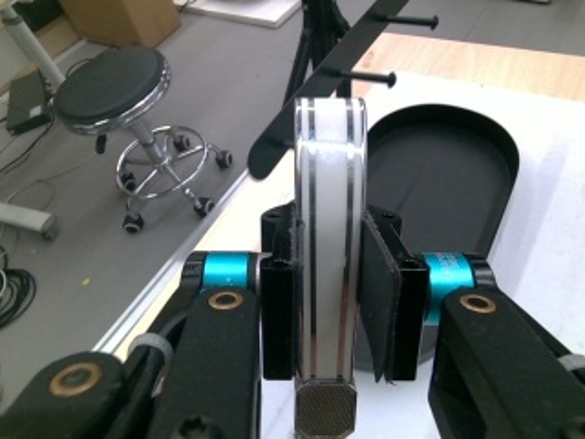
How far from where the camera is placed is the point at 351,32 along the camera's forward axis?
25.2 cm

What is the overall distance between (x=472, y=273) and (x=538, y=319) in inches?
11.54

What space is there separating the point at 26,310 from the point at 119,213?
0.399 m

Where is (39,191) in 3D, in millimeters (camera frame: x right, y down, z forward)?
(-960, -107, 1488)

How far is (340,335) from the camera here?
0.296 feet

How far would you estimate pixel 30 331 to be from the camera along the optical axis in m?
1.134

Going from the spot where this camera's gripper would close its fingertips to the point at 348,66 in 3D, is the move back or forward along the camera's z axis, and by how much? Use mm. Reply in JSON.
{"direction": "forward", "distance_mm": 143}

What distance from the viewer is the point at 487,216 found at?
37.6cm

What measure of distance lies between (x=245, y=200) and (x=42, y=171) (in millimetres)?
1448

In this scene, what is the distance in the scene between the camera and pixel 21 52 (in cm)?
154.8

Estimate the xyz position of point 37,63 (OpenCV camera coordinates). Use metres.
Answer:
(-0.996, -0.610, 1.529)

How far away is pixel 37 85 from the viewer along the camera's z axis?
6.136 feet

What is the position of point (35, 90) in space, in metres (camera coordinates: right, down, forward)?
(-1.209, -0.606, 1.843)

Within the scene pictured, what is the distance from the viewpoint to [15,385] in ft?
3.443

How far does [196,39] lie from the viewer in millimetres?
1976

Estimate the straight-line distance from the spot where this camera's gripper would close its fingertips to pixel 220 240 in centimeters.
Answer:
33.9

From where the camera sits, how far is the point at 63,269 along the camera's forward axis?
1.245 metres

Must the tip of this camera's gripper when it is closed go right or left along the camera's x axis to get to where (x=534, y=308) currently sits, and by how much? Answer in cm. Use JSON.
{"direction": "right", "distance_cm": 18.7}

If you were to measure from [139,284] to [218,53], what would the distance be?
1.191 m

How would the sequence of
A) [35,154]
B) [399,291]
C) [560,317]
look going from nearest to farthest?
[399,291], [560,317], [35,154]

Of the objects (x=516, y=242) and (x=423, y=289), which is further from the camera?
(x=516, y=242)

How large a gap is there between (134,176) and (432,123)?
115.4 centimetres

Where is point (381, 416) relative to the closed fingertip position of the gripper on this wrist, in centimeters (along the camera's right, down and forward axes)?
(5.7, 13.9, 18.1)

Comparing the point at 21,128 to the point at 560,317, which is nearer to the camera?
the point at 560,317

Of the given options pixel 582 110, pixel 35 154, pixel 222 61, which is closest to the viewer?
pixel 582 110

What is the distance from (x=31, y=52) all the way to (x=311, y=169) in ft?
6.049

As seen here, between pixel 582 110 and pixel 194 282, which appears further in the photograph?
pixel 582 110
